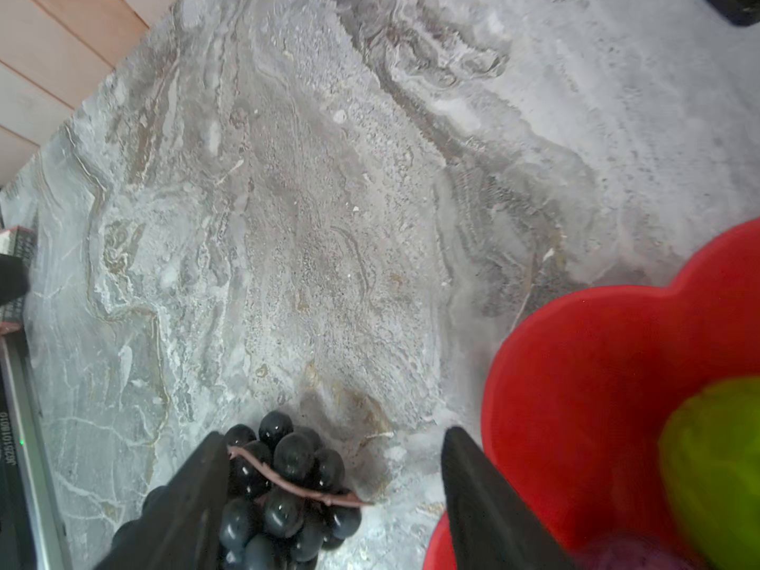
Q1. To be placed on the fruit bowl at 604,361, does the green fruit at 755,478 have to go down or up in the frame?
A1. up

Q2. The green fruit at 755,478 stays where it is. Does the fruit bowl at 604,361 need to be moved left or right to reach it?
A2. right

